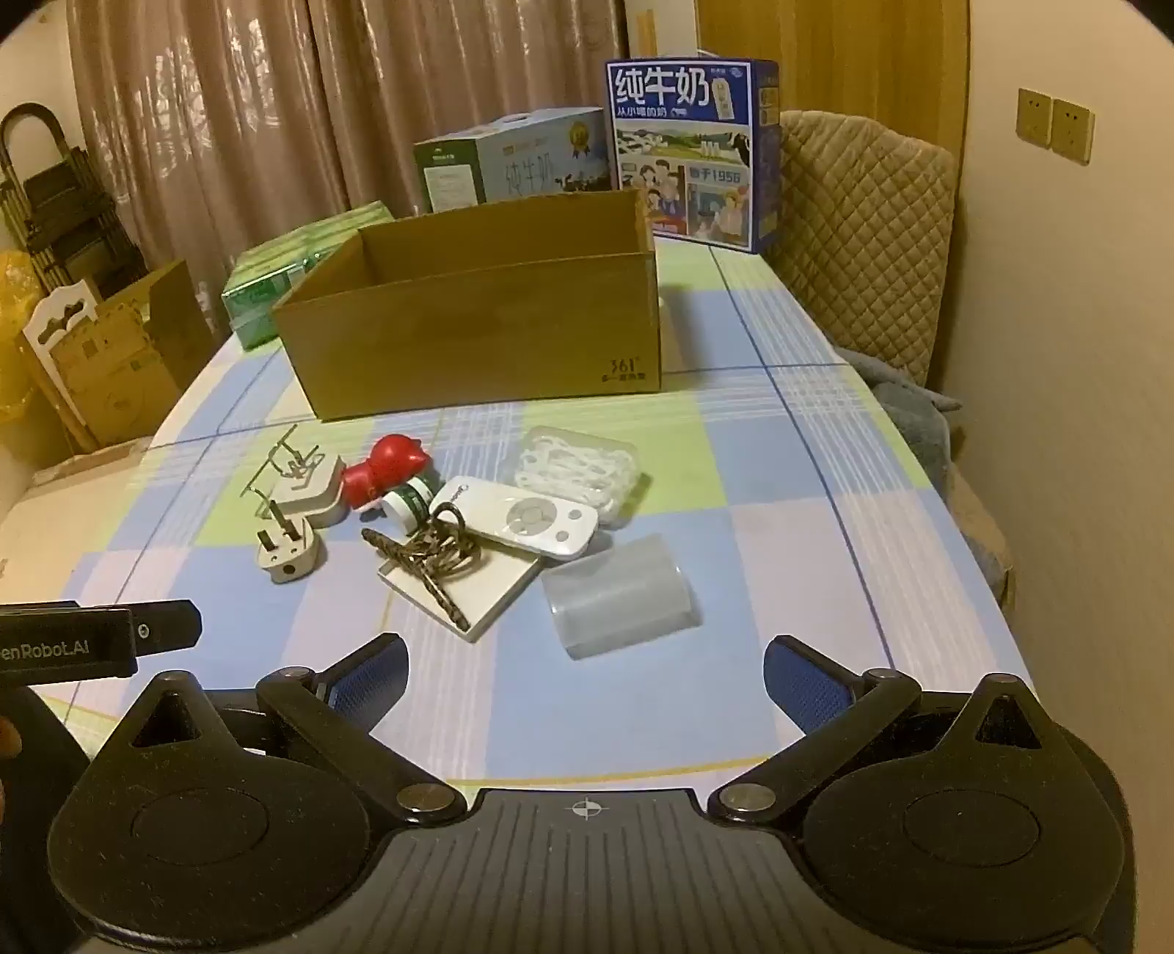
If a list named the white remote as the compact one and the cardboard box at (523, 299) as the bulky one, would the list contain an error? No
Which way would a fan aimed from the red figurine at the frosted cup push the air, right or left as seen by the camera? Right
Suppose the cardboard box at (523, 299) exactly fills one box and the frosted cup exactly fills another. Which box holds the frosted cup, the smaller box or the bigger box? The smaller box
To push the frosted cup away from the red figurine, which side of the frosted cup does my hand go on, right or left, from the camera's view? Left
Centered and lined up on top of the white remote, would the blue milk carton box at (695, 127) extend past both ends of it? Yes
